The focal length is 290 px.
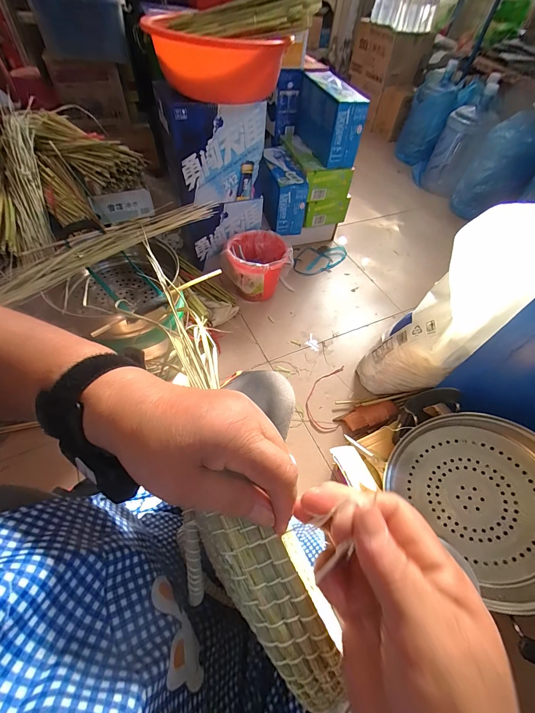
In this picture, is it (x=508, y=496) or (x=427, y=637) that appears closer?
(x=427, y=637)

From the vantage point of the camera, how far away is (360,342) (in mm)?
1072

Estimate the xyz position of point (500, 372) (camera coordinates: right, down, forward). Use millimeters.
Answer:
(595, 41, 748)

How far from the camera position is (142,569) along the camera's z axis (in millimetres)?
201

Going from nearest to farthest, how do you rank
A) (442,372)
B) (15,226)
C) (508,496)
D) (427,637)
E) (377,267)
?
(427,637) < (508,496) < (442,372) < (15,226) < (377,267)

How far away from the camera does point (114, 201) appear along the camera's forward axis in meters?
1.017

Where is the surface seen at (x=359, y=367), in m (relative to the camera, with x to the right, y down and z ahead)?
(0.305, 0.037, 0.971)

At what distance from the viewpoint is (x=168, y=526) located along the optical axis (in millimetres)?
334

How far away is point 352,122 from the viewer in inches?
39.98

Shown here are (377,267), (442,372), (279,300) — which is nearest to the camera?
(442,372)

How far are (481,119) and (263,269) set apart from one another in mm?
1601

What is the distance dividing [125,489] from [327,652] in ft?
0.534

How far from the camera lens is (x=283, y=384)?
503 millimetres

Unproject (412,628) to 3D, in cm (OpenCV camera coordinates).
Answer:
(6.0, 11.2, 12.2)

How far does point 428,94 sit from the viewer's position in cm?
186.5

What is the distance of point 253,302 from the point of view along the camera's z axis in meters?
1.136

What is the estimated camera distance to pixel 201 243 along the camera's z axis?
1.106 meters

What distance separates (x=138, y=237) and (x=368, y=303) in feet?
2.852

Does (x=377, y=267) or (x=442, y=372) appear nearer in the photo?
(x=442, y=372)

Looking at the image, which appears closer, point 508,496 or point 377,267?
point 508,496

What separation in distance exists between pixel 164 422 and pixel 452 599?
0.520 ft

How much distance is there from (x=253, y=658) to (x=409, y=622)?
0.269 metres

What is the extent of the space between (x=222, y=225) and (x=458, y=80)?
2045 millimetres
